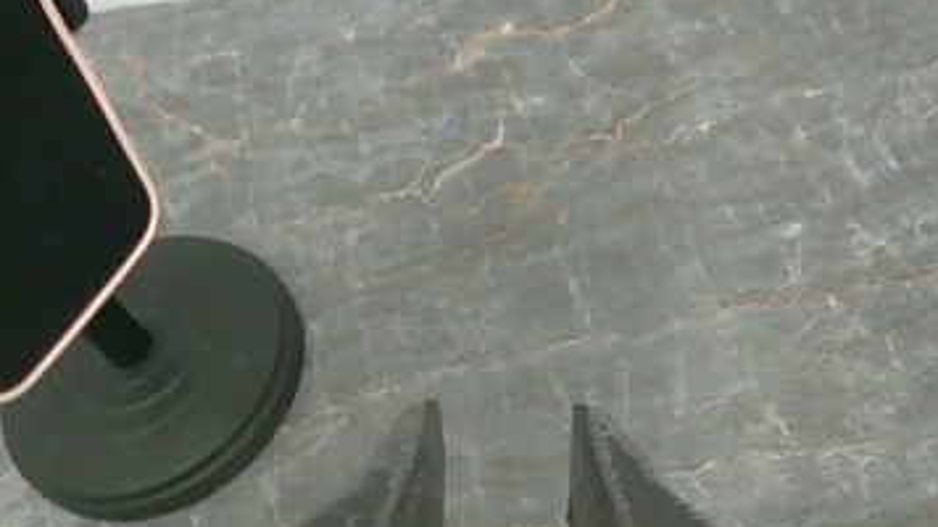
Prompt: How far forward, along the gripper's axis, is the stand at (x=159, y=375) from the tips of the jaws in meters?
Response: Looks like 0.130 metres.

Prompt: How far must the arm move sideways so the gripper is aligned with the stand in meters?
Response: 0.124 metres left, more or less.

